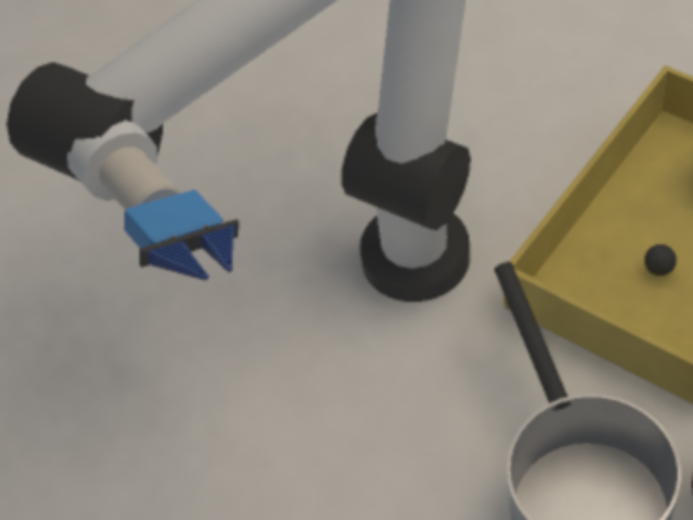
In the actual world, the spot at (690,325) is how far from the ball @ (660,260)?
0.08 meters
Is the ball @ (660,260) out past 3.5 meters from the camera? Yes or no?
no
Give me the range from the camera to the spot at (688,316).
1.46 meters
What's the distance to the spot at (607,325) from the camera position?
1.39 meters
Report the depth value at the spot at (631,164).
1.61 meters
Is the spot at (556,320) nearer than 4 meters to the camera or not? Yes or no?
yes
